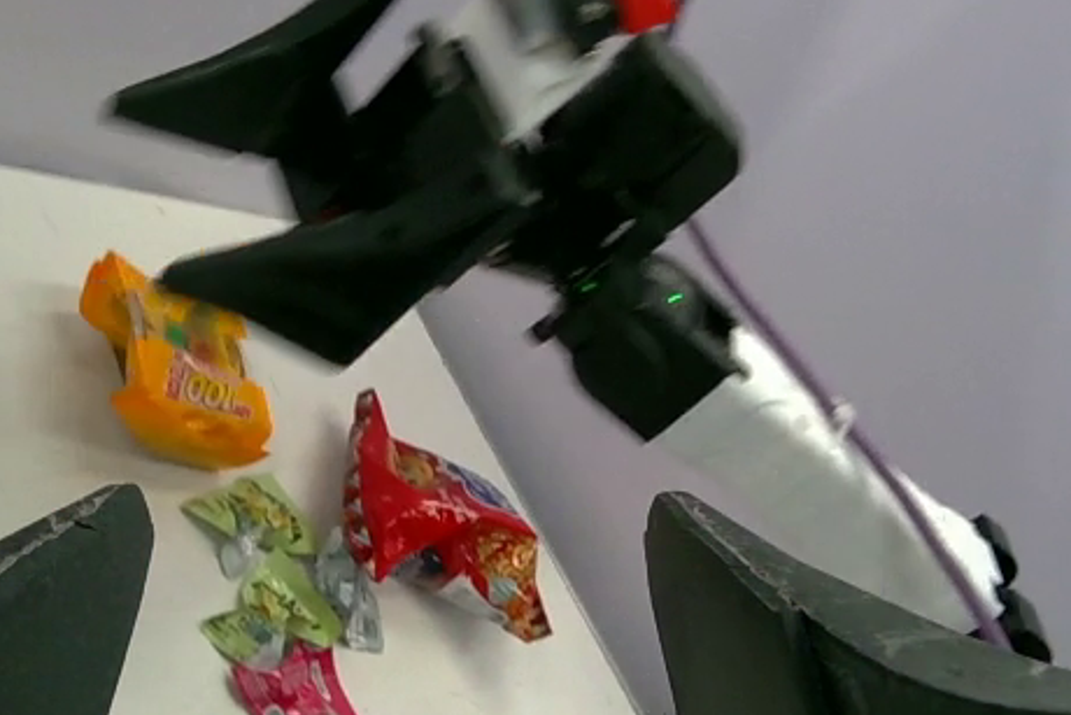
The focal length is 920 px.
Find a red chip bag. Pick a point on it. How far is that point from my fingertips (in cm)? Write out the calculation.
Where the fingertips would meet: pixel (391, 508), depth ~ 14.9 cm
Red chip bag: pixel (438, 518), depth ~ 75.0 cm
Forward = object depth - fingertip depth = 75.0 - 14.9 = 60.1 cm
Right of the fingertips ~ 1.7 cm
Down from the fingertips ~ 7.6 cm
Straight-line distance = sqrt(forward**2 + right**2 + down**2) = sqrt(60.1**2 + 1.7**2 + 7.6**2) = 60.6 cm
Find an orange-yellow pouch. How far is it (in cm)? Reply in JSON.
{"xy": [175, 380], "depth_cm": 66.0}
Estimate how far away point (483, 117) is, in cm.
32.8
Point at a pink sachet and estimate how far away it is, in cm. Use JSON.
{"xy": [292, 692], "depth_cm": 65.4}
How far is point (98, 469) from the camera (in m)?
0.680
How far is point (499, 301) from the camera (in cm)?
110.7
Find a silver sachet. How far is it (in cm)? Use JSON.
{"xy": [352, 602], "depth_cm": 72.0}
